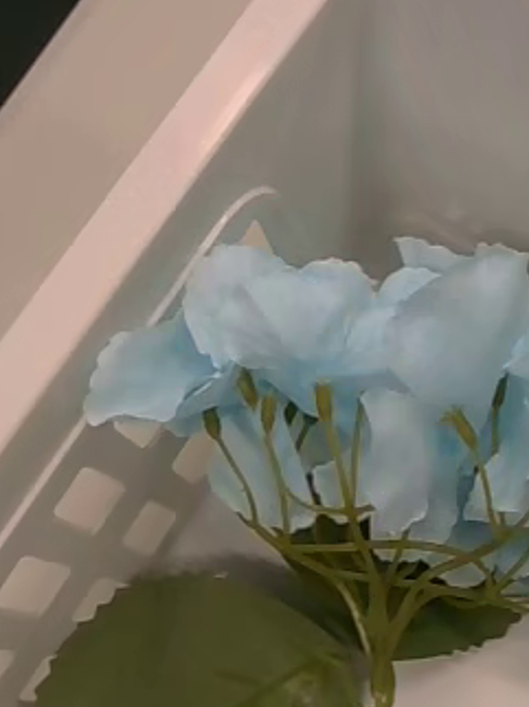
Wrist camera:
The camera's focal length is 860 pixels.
In camera coordinates, the spot at <345, 604> has a depth of 0.247 m.
The z-distance from the camera to the spot at <7, 178> is 0.345 m.
Out of the spot at <345, 108> and the spot at <69, 110>, the one further from the camera is the spot at <69, 110>.
In this image, the depth of the spot at <214, 506> is roughly 0.278 m.
The estimated depth of the spot at <374, 705> from the camera is 0.248 m.
